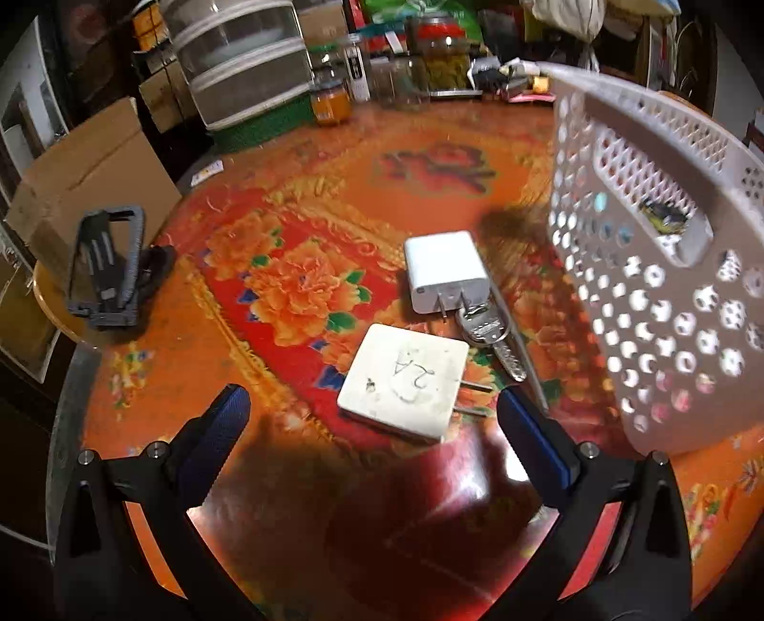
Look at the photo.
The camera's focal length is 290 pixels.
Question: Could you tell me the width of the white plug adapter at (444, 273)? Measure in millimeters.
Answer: about 43 millimeters

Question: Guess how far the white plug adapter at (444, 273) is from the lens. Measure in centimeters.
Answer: about 15.3 centimeters

